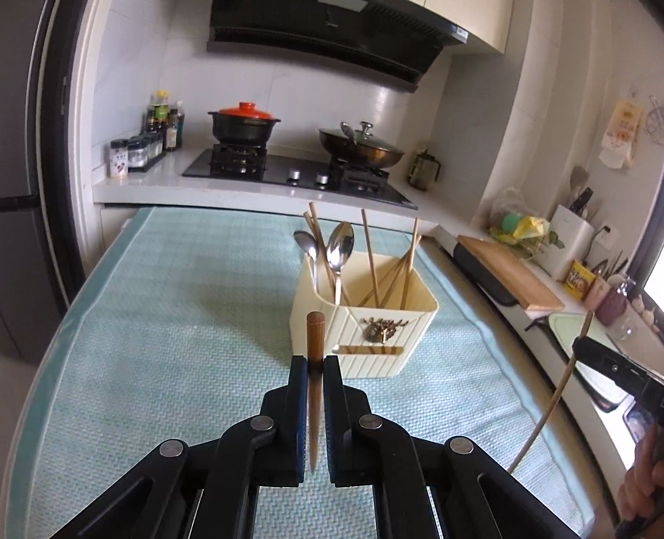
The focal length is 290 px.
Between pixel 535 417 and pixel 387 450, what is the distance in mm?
512

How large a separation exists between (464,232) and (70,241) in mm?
1207

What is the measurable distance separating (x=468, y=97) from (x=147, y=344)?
1.39 m

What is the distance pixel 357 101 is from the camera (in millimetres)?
1168

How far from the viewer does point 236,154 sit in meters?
0.89

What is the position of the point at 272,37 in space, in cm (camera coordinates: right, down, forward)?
(-20.4, -89.2, 84.9)

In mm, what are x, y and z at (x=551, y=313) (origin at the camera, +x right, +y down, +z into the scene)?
(536, 94, 562)

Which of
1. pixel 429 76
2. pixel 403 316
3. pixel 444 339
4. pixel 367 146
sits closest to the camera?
pixel 403 316

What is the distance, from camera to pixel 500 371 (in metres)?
0.47

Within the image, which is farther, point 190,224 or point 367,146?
point 367,146

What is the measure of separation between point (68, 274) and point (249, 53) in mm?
1070

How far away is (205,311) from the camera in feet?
1.36

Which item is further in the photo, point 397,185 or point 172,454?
point 397,185

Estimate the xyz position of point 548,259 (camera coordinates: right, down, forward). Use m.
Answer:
(0.798, -0.053, 0.866)

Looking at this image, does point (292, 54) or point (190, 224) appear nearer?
point (190, 224)

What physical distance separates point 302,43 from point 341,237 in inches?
38.95

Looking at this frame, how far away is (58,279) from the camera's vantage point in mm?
611

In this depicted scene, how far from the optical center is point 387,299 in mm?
411

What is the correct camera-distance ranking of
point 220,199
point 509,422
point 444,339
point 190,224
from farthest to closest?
point 220,199
point 190,224
point 444,339
point 509,422

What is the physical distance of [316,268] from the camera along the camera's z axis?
38.8 centimetres

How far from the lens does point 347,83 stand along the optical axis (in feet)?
3.65

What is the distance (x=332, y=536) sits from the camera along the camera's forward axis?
0.638 feet

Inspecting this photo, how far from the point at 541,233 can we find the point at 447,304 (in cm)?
56.1
